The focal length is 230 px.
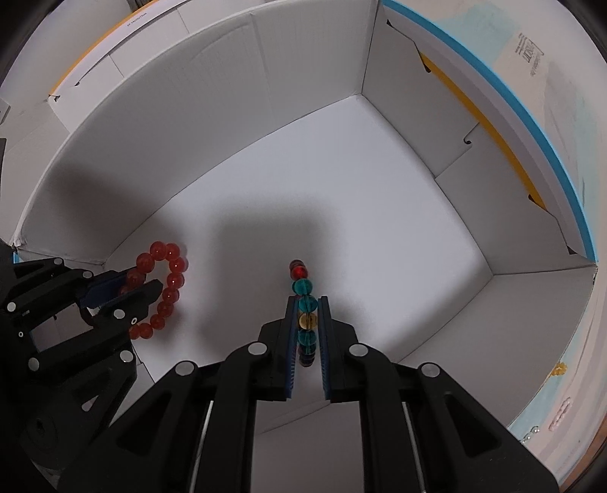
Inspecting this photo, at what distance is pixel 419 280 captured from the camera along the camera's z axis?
0.171m

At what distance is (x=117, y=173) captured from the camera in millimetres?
119

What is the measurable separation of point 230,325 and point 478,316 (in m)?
0.193

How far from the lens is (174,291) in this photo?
0.513 ft

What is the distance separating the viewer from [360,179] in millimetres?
184

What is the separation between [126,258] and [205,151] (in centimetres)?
13.1

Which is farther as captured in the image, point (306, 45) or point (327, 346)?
point (306, 45)

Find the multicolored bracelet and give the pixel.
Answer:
(302,286)

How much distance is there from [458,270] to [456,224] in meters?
0.041

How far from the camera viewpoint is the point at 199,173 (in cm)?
18.3

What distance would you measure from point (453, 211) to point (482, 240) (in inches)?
1.49

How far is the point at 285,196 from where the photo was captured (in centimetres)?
18.3

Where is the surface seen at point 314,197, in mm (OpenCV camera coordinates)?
(3, -39, 182)

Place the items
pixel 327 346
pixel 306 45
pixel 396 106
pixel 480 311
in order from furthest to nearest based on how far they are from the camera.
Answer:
1. pixel 396 106
2. pixel 480 311
3. pixel 306 45
4. pixel 327 346

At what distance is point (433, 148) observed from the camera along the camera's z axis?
161mm

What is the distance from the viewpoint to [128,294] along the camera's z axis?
108 millimetres

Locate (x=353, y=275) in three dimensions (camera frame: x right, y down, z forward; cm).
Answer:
(3.2, 2.1, 17.2)
